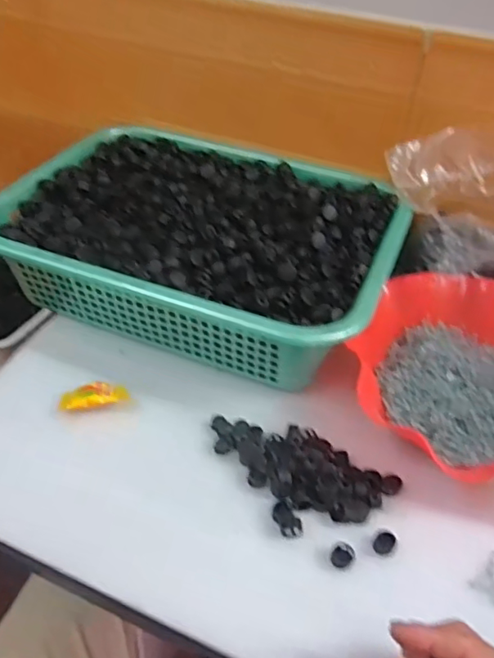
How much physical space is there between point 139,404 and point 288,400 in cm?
13.4

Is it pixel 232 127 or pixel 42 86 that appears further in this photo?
pixel 42 86

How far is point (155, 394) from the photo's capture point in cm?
51.6

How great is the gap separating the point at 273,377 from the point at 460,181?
291mm

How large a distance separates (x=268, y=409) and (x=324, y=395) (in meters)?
0.05

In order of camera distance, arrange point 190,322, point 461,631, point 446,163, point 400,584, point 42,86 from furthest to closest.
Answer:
point 42,86 → point 446,163 → point 190,322 → point 400,584 → point 461,631

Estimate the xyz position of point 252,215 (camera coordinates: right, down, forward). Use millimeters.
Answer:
(5, -118, 601)

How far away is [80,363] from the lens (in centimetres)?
53.0

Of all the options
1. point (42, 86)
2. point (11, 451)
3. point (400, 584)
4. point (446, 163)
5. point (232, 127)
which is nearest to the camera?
point (400, 584)

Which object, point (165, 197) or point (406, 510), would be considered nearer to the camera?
point (406, 510)

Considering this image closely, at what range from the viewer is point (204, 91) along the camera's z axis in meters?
1.02

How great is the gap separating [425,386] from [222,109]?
704 millimetres

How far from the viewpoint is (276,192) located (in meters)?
0.63

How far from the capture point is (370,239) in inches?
22.93

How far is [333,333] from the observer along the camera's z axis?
1.498ft

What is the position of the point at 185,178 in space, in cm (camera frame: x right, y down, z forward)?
(-7.0, -17.0, 64.9)

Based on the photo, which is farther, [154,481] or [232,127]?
[232,127]

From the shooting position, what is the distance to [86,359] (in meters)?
0.54

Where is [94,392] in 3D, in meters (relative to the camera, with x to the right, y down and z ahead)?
(-0.136, 0.057, 0.499)

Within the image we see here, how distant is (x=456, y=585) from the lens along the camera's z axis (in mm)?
410

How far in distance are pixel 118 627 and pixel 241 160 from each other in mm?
514

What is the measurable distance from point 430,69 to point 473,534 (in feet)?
1.41

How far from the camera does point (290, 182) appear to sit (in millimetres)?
639
